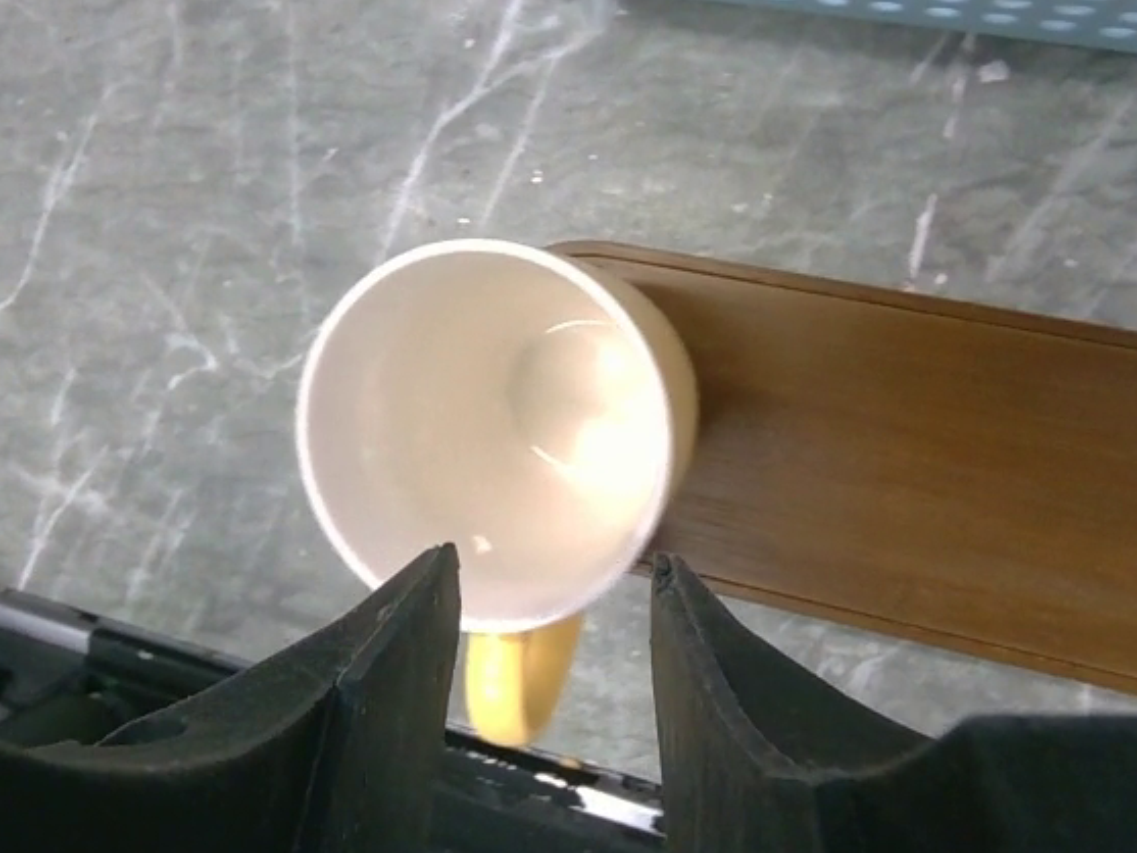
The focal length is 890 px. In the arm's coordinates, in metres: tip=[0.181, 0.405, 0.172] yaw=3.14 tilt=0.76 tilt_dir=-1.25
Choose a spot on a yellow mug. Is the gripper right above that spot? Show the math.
Yellow mug: pixel (419, 388)
Going straight down, the gripper lands at: (691, 455)
Offset right in the image ≈ -0.055 m
Offset up in the image ≈ 0.025 m
Image right, in the arm's axes = (cos(yaw), sin(yaw)) = (cos(3.14), sin(3.14)) = (-1.000, 0.002)
Image up, in the arm's axes = (-sin(yaw), cos(yaw)) = (-0.002, -1.000)
Move = offset right × image right + offset up × image up = -0.055 × (-1.000, 0.002) + 0.025 × (-0.002, -1.000) = (0.055, -0.025) m
Goal = tip + move = (0.181, 0.405) + (0.055, -0.025) = (0.236, 0.380) m
Length of the move = √(0.055² + (-0.025)²) = 0.060 m
Lined up (within 0.02 m)? 0.060 ≥ 0.02, so no
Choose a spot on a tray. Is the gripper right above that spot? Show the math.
Tray: pixel (1111, 507)
Going straight down, the gripper lands at: (691, 455)
Offset right in the image ≈ 0.118 m
Offset up in the image ≈ -0.011 m
Image right, in the arm's axes = (cos(yaw), sin(yaw)) = (cos(3.14), sin(3.14)) = (-1.000, 0.002)
Image up, in the arm's axes = (-sin(yaw), cos(yaw)) = (-0.002, -1.000)
Move = offset right × image right + offset up × image up = 0.118 × (-1.000, 0.002) + (-0.011) × (-0.002, -1.000) = (-0.118, 0.011) m
Goal = tip + move = (0.181, 0.405) + (-0.118, 0.011) = (0.063, 0.416) m
Length of the move = √((-0.118)² + 0.011²) = 0.119 m
Lined up (within 0.02 m)? 0.119 ≥ 0.02, so no
